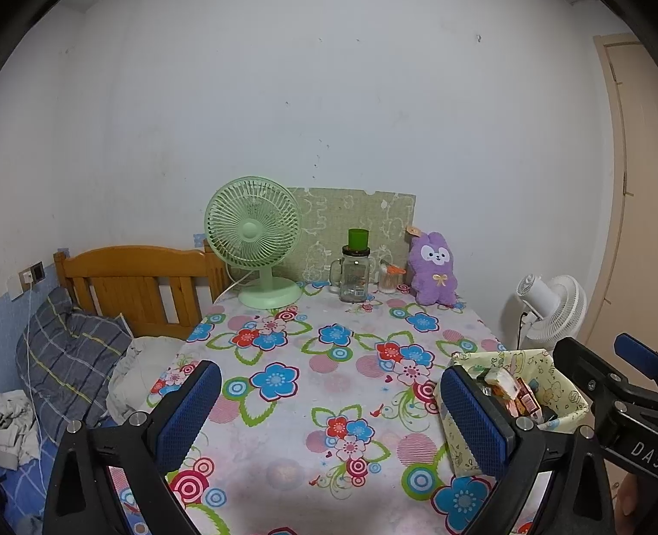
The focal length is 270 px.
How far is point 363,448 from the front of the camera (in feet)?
0.937

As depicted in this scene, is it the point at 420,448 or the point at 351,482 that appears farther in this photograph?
the point at 420,448

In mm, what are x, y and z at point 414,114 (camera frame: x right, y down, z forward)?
(246, -450, 651)

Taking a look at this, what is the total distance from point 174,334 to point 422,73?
1.215 metres

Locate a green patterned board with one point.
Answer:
[353,228]

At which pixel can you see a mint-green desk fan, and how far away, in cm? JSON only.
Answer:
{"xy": [254, 241], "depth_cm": 54.0}

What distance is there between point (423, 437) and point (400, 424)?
0.041 meters

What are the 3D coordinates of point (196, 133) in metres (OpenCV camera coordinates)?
(-0.399, -0.413, 0.656)

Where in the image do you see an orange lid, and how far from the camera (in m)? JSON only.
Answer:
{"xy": [396, 270], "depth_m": 0.704}

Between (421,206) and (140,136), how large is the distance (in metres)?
0.942

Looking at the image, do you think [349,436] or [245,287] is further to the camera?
[245,287]

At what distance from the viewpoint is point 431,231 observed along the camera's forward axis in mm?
769

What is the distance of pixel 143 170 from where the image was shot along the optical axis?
680mm

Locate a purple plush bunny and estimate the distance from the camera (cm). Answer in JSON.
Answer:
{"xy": [433, 271], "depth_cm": 67.8}

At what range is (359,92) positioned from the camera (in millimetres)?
633

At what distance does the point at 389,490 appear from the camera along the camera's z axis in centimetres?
22.2

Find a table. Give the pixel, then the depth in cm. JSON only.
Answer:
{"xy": [327, 482], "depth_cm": 23.6}

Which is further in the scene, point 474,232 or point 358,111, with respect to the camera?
point 474,232

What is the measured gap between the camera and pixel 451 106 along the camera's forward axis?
635 millimetres

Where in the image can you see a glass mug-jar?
(355, 275)

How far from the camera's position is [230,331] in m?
0.536

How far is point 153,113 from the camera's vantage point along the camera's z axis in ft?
2.021

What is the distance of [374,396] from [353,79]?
779mm
